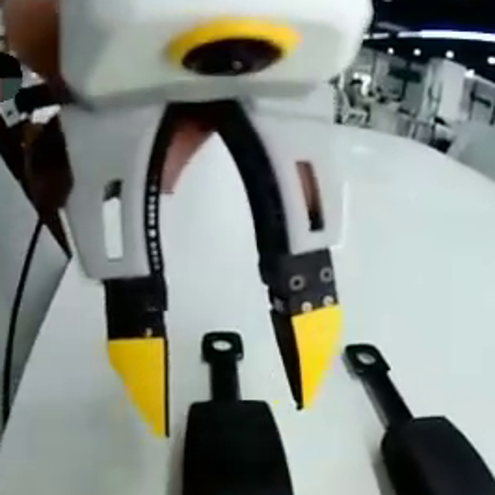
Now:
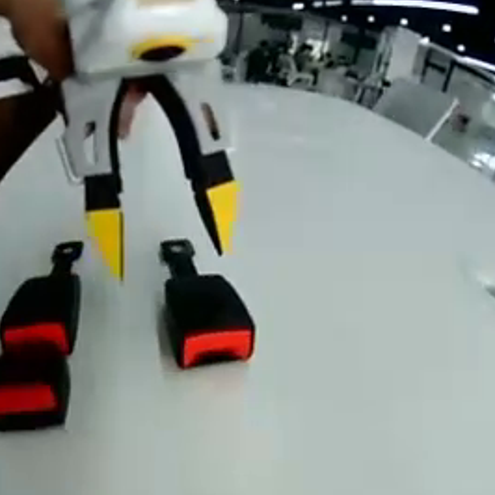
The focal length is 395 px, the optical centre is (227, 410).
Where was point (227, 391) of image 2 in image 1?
out of view
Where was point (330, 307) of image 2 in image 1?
out of view
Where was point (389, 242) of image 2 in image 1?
out of view
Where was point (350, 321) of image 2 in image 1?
out of view
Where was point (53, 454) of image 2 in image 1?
out of view
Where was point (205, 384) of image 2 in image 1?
out of view
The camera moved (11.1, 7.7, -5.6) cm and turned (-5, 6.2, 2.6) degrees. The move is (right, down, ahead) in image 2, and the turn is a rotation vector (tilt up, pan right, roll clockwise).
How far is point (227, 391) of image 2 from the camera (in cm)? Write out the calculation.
In image 1: out of view, so can't triangulate
Depth by eye ~ 24.3 cm
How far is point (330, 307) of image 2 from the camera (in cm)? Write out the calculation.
In image 1: out of view, so can't triangulate
Depth by eye ~ 30.4 cm
